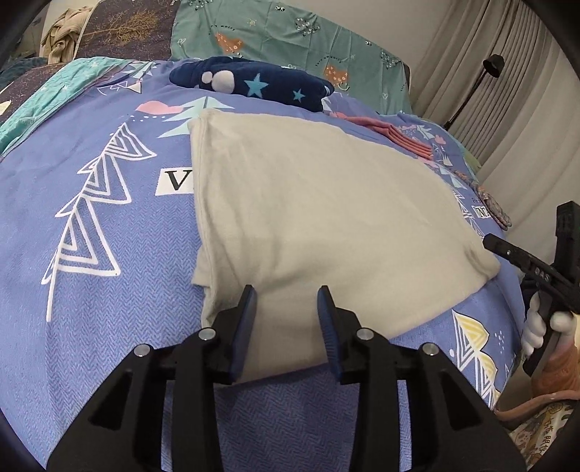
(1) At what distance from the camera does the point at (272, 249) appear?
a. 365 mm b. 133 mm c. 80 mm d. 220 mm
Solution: b
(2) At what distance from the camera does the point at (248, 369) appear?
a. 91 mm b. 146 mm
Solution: a
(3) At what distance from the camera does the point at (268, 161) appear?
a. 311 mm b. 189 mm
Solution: b
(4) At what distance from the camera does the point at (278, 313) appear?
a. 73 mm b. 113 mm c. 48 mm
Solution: b
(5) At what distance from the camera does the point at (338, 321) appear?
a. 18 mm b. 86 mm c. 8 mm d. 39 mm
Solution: b
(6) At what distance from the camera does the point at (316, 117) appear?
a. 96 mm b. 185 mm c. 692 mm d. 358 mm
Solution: d
